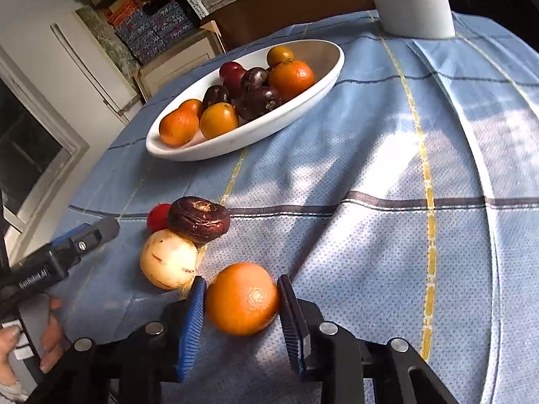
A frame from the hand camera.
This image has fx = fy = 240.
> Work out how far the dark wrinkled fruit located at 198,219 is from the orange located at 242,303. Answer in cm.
6.8 cm
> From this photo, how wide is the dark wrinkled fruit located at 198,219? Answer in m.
0.041 m
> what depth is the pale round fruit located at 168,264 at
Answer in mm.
147 mm
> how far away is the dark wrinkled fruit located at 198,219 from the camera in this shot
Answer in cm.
15.2 cm
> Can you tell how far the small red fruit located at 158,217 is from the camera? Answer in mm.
188 mm
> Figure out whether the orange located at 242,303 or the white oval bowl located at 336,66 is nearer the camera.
the orange
